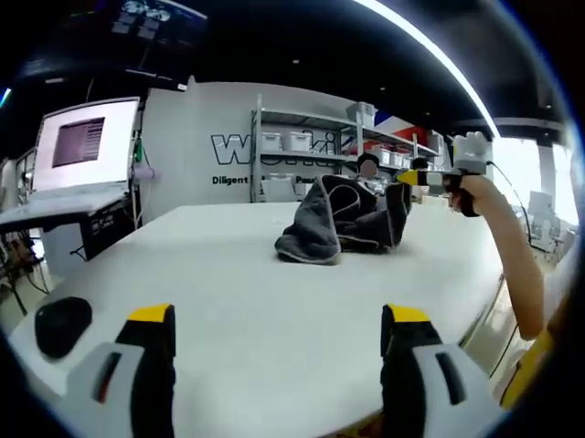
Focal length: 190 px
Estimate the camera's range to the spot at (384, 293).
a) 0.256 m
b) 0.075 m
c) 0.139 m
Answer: a
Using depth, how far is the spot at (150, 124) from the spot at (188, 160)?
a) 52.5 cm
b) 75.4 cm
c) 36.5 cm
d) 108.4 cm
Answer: d
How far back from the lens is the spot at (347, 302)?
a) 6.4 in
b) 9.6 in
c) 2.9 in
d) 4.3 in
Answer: b
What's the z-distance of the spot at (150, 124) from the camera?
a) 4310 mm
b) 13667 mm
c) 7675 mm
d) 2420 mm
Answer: d
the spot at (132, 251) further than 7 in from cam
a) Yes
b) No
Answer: a
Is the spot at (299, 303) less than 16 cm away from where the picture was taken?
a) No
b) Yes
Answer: a
